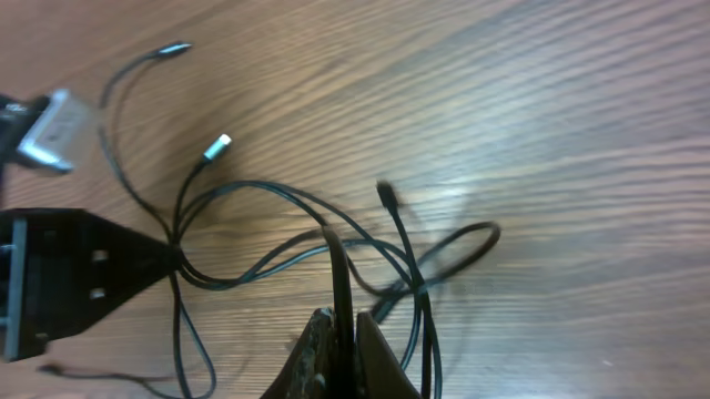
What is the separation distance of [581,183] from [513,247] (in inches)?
2.48

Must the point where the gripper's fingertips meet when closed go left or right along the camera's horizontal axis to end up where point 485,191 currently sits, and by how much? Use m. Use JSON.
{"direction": "right", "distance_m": 0.098}

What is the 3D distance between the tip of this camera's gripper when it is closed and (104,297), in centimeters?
17.7

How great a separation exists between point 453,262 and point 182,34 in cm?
34.0

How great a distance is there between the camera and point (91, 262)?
19.0cm

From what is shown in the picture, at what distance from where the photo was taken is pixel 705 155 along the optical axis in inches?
8.67

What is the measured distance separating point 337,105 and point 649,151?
0.729ft

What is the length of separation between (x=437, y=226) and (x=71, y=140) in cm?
23.8

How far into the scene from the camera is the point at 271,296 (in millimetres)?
329

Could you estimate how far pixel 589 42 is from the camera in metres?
0.24

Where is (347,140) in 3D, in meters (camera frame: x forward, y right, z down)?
(0.302, -0.004, -0.048)

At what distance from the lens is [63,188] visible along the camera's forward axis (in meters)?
0.43

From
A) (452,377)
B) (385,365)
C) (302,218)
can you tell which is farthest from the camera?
(302,218)

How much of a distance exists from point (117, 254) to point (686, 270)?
0.35 m

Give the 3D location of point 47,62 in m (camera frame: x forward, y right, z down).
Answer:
(0.438, -0.374, -0.166)

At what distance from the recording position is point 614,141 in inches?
9.30

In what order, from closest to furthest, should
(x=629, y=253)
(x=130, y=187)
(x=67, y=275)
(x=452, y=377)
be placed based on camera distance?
(x=67, y=275) → (x=629, y=253) → (x=452, y=377) → (x=130, y=187)

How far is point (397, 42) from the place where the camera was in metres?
0.29

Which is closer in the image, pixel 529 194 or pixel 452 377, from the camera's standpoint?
pixel 529 194

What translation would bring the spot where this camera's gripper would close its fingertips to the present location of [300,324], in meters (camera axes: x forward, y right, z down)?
(0.225, -0.046, 0.078)

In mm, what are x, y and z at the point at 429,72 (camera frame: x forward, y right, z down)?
(278, 60, -97)

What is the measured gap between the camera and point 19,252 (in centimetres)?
15.6

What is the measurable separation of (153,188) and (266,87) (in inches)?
6.60

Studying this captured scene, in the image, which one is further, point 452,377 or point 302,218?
point 302,218

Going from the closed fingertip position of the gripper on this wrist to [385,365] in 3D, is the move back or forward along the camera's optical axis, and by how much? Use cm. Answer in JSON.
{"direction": "back", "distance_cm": 3.0}

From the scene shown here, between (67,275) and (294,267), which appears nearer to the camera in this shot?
(67,275)

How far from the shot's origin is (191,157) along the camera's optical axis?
1.180ft
